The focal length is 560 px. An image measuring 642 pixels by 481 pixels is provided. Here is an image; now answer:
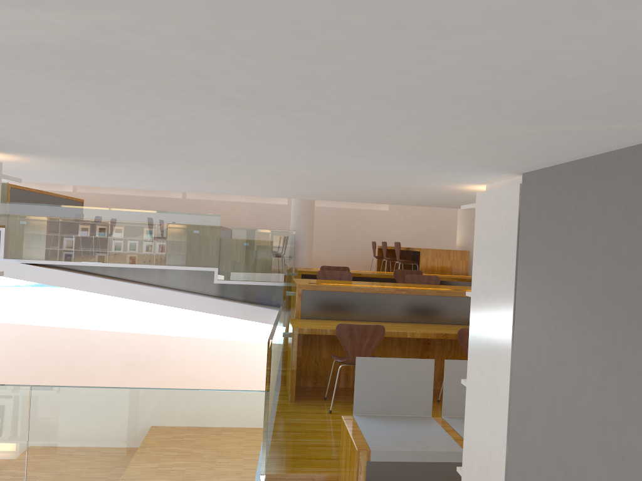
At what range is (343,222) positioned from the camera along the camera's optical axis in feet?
39.2

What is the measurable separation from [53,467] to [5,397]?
1.44 feet

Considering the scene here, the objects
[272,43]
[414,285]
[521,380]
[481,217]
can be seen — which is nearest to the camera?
[272,43]

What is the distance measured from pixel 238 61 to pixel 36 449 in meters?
2.84

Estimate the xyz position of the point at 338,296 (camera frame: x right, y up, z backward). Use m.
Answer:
(0.16, -0.51, -5.08)

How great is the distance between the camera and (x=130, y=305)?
457 inches

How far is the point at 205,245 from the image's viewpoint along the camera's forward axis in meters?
7.96

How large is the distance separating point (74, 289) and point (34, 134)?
675cm

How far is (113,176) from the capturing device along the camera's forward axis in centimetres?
242

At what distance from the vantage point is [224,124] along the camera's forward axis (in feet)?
3.88

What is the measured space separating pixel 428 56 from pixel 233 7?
253 mm

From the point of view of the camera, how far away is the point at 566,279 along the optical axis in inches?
55.2

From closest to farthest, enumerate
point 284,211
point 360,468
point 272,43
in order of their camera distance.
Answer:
1. point 272,43
2. point 360,468
3. point 284,211

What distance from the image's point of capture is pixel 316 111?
102cm

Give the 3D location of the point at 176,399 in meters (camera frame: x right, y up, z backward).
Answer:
(-0.76, -0.84, -2.94)

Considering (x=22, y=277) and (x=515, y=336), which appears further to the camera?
(x=22, y=277)

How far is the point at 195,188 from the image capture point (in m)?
2.81

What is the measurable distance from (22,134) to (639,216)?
4.84 feet

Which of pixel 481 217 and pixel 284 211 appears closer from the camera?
pixel 481 217

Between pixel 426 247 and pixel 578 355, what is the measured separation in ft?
35.9

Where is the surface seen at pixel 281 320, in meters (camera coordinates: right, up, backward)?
(-0.31, -0.63, -4.34)

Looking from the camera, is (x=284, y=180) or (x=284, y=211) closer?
(x=284, y=180)

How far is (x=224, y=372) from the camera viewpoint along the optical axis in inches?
461
